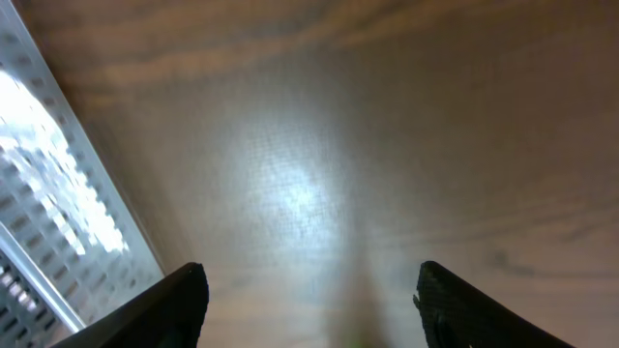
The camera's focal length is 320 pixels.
Which way is the white basket at 48,202, left or right of the gripper jaws?

left

Forward distance along the tool axis, fingertips to the white basket at 48,202, in cm? Round it.

11

